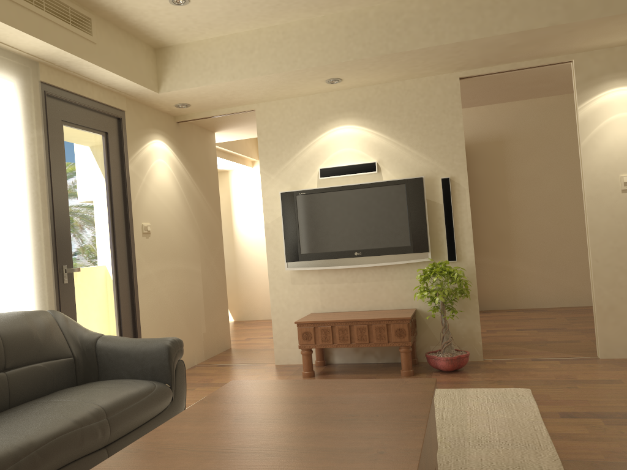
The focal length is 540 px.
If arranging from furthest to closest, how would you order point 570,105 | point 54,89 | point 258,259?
point 258,259, point 570,105, point 54,89

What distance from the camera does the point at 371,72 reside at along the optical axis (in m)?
4.70

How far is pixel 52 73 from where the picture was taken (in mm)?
3957

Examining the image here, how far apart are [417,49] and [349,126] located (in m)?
1.12

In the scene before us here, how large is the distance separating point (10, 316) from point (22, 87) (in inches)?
63.3

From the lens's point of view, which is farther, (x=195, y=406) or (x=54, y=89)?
(x=54, y=89)

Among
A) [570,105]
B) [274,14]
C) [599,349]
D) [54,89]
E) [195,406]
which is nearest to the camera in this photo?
[195,406]

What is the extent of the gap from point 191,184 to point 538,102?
16.6ft

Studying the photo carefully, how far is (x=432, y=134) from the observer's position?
16.2 ft

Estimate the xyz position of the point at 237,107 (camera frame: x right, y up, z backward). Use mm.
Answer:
(-767, 1285, -5467)

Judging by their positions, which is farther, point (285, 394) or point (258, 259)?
point (258, 259)

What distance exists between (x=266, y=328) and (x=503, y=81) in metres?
4.57

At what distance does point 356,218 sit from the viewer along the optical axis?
5025mm

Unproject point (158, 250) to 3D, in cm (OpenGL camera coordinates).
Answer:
(-147, -15, -515)

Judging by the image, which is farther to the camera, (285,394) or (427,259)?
(427,259)

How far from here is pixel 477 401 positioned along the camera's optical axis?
12.0 feet

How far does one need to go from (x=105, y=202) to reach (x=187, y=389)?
1.73 metres

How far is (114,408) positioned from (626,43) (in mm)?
4662

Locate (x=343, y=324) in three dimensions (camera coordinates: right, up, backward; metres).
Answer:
(0.25, -0.76, -4.64)

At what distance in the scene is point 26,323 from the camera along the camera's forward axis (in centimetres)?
308

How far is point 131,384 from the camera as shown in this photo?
3063 mm

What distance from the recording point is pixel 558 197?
7.66 meters

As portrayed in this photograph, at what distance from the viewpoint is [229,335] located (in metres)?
6.49
